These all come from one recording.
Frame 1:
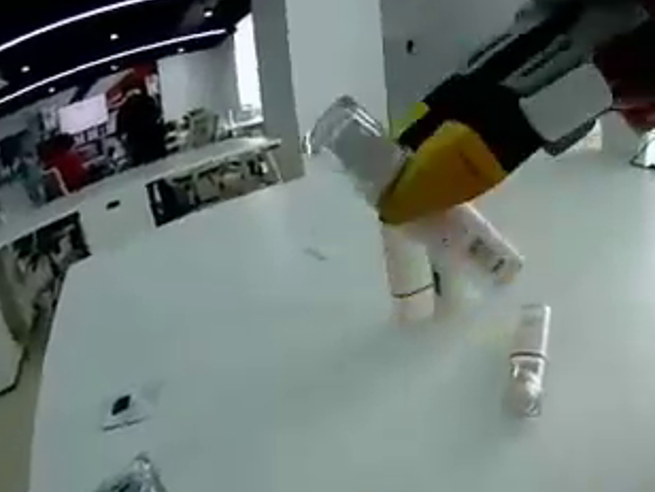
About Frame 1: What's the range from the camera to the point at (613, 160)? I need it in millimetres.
It's about 954 millimeters away.
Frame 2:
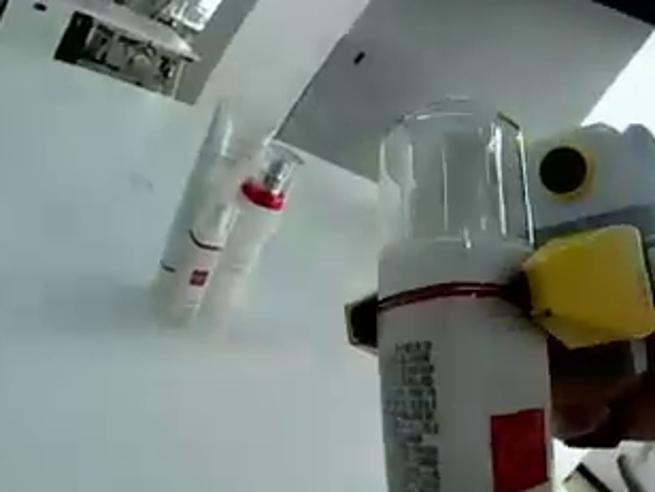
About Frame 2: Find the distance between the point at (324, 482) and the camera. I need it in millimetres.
301 millimeters or so.
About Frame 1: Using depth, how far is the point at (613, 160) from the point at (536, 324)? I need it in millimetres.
About 856 millimeters, straight-line.
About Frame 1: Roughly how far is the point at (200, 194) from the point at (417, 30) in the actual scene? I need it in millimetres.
Close to 2319 millimeters.
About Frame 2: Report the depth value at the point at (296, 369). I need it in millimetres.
About 418 millimeters from the camera.
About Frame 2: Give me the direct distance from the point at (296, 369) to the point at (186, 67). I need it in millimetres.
They're about 2980 millimeters apart.
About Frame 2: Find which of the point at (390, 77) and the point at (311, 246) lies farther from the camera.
the point at (390, 77)
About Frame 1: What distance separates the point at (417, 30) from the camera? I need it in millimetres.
Somewhere near 3354 millimeters.
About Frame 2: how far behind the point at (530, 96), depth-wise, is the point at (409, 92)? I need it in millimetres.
by 578 millimeters
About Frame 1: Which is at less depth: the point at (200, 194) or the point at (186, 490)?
The point at (186, 490), I think.
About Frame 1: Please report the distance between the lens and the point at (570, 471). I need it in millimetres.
The camera is 219 millimeters from the point at (570, 471).
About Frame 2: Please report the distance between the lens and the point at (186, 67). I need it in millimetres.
2876 millimeters.
